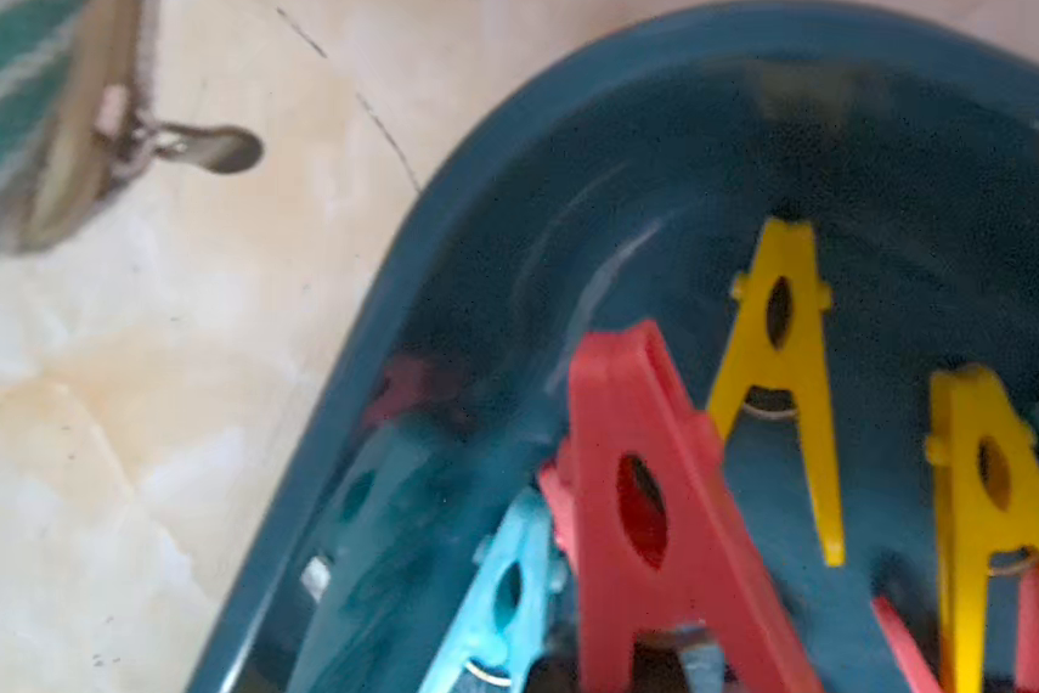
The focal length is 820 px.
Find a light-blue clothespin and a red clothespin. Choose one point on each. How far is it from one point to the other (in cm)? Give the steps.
Light-blue clothespin: at (495, 636), depth ≈ 15.1 cm
Red clothespin: at (665, 559), depth ≈ 8.4 cm
Gap across the image ≈ 4.4 cm
Depth gap = 15.1 - 8.4 = 6.7 cm
Distance = sqrt(gap across the image^2 + depth gap^2) = sqrt(4.4^2 + 6.7^2) = 8.0 cm
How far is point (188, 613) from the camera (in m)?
0.170
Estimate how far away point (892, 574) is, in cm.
15.0
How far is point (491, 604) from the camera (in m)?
0.151
